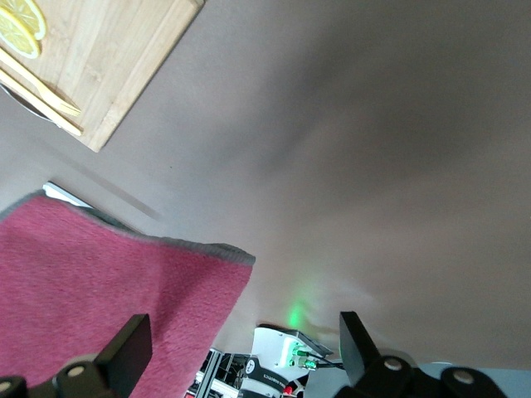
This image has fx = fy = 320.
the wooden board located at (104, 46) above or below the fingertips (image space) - Above.
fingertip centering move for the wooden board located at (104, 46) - Left: 0.164 m and up: 0.204 m.
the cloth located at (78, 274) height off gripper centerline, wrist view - Up: 0.008 m.
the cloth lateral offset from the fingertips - Left: 0.109 m.
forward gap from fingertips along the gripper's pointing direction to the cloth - 0.041 m.
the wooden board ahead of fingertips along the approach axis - 0.207 m.
